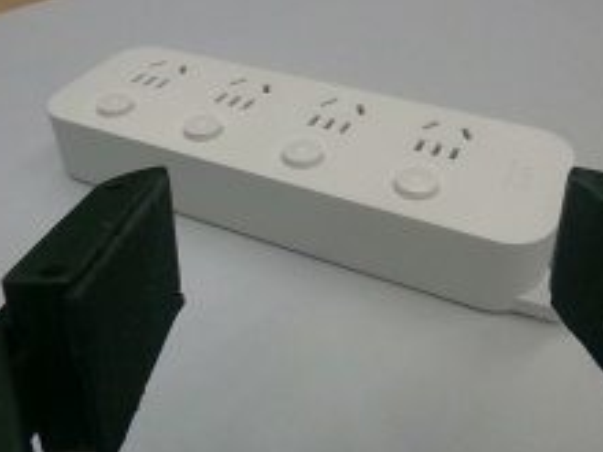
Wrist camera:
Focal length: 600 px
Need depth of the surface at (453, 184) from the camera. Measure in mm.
about 197 millimeters
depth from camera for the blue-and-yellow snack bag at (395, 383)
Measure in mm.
I can't tell, because I don't see any blue-and-yellow snack bag.
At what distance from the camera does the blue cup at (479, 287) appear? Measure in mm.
I can't see the blue cup here.
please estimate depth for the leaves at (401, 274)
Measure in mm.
I'd need a view that shows the leaves, and this one doesn't.
